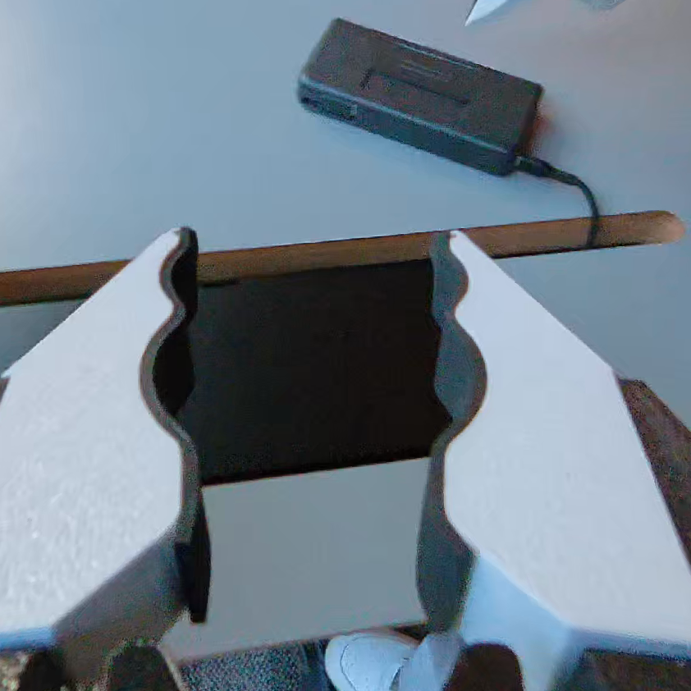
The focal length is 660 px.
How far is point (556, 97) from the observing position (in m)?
0.384

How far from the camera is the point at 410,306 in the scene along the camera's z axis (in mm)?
319

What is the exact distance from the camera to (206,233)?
1.066 ft

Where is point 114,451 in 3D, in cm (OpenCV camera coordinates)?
(-2.9, 1.3, 8.1)

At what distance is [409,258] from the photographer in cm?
34.7

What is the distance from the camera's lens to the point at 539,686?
7.0 cm

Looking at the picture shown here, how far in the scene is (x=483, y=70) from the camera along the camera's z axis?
14.12 inches

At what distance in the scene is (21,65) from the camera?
1.179ft

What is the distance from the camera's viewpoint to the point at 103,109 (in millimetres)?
352

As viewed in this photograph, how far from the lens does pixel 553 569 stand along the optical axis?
71 millimetres
